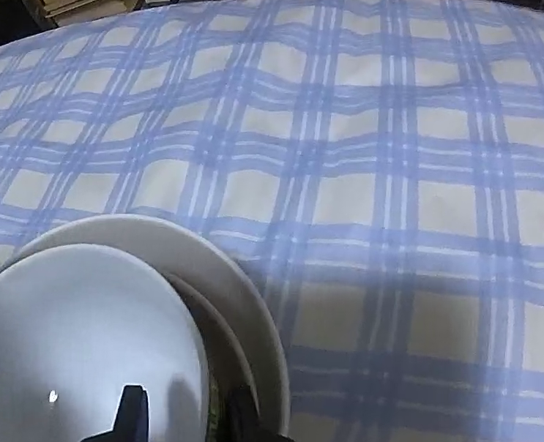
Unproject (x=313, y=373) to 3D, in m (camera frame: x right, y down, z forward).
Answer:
(0.018, 0.060, 0.172)

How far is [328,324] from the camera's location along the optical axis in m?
0.182

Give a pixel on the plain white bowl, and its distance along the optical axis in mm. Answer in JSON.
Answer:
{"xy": [69, 370], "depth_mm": 137}

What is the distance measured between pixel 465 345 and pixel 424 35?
0.217 m

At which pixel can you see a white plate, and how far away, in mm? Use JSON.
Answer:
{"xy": [245, 304], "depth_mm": 136}

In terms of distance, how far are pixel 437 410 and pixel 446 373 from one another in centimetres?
1.5

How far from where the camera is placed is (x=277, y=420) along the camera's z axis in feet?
0.389

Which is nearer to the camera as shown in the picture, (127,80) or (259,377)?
(259,377)

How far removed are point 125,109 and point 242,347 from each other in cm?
21.4

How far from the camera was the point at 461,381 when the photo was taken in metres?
0.157

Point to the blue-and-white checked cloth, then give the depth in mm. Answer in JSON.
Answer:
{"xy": [443, 209], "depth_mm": 201}

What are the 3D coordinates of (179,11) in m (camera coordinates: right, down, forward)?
(-0.072, -0.185, 0.359)

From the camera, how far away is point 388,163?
22.1 centimetres

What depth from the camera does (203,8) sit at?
35.6 centimetres

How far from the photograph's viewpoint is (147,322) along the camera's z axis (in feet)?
0.421

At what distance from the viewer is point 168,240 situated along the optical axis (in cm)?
15.1

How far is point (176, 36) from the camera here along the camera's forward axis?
0.328 metres

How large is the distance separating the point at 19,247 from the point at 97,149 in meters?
0.079

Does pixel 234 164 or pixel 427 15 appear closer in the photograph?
pixel 234 164

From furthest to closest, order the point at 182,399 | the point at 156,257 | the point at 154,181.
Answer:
the point at 154,181, the point at 156,257, the point at 182,399
